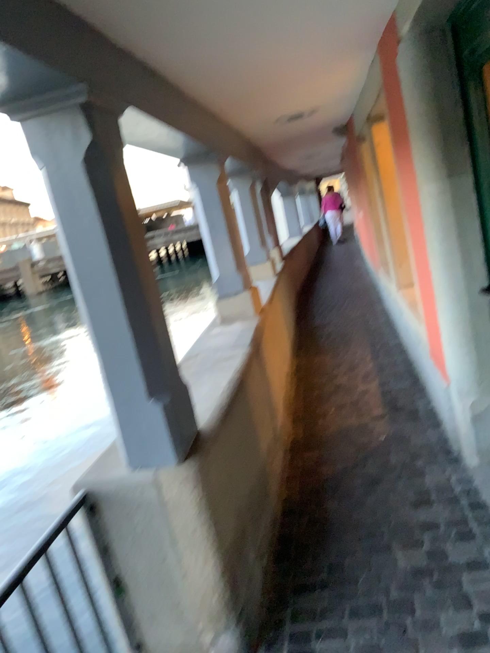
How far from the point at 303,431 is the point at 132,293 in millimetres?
2020

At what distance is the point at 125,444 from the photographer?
1794mm

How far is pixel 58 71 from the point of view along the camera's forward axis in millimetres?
1352

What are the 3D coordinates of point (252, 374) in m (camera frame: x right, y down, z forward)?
(0.04, 0.26, 2.56)

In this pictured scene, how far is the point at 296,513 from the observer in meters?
2.58

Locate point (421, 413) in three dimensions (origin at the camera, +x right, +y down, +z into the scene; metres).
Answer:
(1.05, 0.56, 3.24)

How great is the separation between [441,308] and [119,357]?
1642mm

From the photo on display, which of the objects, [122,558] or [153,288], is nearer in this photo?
[153,288]

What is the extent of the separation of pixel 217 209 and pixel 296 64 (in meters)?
1.08

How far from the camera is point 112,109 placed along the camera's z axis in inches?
64.3

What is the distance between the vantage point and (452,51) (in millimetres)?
2180

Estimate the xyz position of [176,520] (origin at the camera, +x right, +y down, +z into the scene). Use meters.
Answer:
(-0.22, 0.65, 1.77)

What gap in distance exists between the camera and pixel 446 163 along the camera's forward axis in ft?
7.54

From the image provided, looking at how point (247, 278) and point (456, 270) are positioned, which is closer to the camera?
point (456, 270)

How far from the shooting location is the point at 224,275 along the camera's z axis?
3.74 m

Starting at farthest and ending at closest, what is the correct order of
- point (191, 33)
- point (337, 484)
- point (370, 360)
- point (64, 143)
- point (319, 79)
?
point (370, 360) > point (319, 79) > point (337, 484) > point (191, 33) > point (64, 143)

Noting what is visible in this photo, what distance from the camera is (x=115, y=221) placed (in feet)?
5.24

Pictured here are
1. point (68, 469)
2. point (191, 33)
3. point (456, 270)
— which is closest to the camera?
point (68, 469)

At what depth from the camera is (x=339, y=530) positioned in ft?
7.71

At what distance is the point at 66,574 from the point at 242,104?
9.19 feet

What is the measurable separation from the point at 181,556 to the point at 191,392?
668mm

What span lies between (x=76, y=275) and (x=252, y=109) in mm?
2435

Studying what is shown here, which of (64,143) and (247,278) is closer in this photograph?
(64,143)
